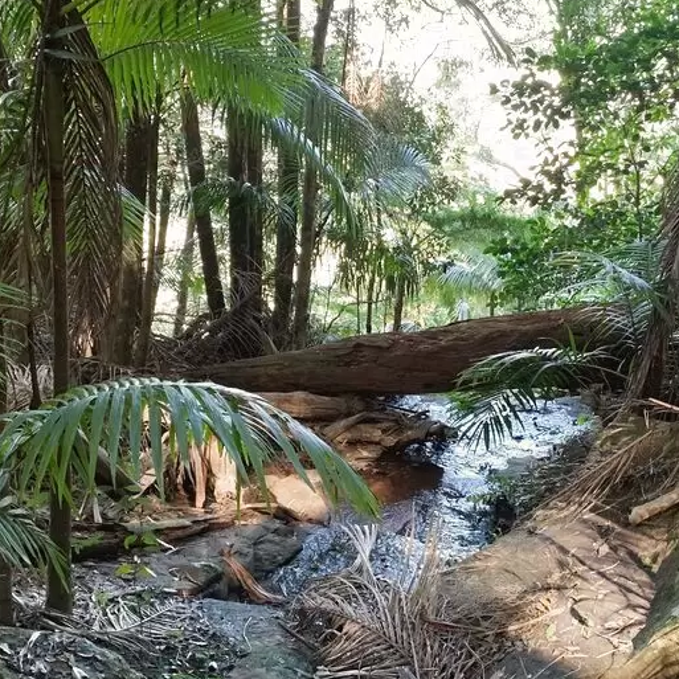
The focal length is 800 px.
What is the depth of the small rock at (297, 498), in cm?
424.0
